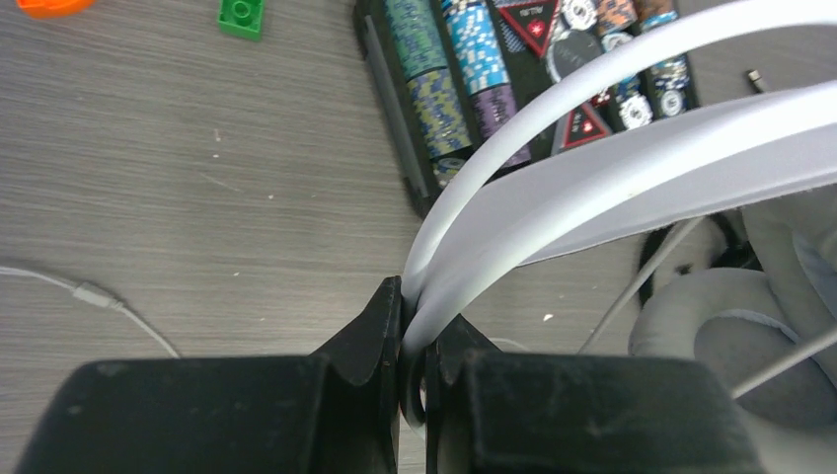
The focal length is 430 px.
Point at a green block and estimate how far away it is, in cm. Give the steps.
Location: (239, 29)
Opposite edges: (218, 20), (261, 20)
Apparent size = 261 - 218 = 43 px
True size ≈ 3.3 cm
Distance = focal length × true size / apparent size = 430 × 3.3 / 43 = 33.0 cm
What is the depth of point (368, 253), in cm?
40.1
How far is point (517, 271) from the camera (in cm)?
44.8
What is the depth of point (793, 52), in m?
0.570
